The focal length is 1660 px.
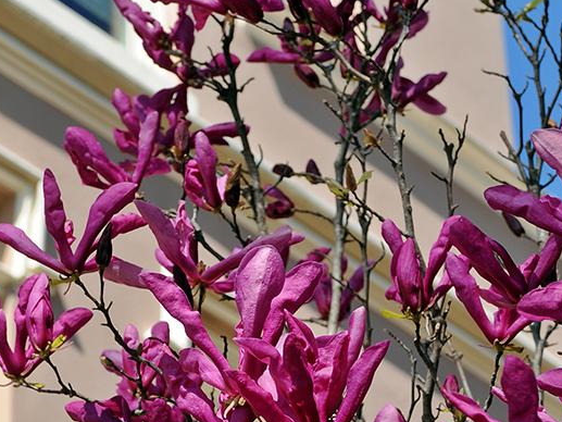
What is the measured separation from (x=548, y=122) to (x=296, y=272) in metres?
1.92

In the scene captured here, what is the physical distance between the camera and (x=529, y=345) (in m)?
9.68

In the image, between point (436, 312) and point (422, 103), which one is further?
point (422, 103)

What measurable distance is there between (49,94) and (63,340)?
4395 mm

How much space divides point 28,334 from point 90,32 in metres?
4.83

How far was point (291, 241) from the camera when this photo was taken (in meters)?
2.54

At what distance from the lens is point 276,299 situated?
2.05 m

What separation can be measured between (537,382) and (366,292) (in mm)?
1522

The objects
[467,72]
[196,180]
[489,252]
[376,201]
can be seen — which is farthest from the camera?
[467,72]

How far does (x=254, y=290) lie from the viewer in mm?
2029

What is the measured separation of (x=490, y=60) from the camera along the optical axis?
1104cm

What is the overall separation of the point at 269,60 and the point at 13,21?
3.24 meters

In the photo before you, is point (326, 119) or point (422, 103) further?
point (326, 119)

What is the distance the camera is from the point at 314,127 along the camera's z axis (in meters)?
9.06

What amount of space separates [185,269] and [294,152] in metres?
6.02

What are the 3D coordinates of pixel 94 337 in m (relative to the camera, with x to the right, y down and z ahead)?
(-0.76, 0.52, 6.78)

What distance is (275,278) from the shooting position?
2.04 m

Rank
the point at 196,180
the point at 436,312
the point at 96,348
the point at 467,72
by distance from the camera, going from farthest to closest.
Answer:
the point at 467,72
the point at 96,348
the point at 196,180
the point at 436,312

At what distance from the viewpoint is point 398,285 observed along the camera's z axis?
282 centimetres

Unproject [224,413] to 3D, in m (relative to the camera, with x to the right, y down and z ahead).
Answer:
(-0.07, 0.26, 2.12)

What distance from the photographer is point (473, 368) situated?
30.2 ft

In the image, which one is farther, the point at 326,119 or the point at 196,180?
the point at 326,119

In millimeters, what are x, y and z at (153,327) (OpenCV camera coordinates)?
(-303, 278, 3944)
